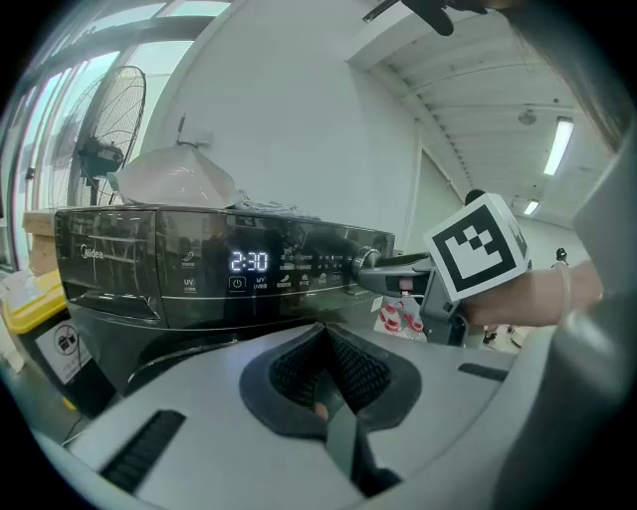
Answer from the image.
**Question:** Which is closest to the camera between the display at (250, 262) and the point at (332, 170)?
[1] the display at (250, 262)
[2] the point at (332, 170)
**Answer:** [1]

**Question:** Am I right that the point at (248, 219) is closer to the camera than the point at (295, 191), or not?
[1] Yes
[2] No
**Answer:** [1]

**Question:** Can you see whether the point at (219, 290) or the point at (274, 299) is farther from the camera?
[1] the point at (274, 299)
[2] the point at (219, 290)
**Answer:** [1]

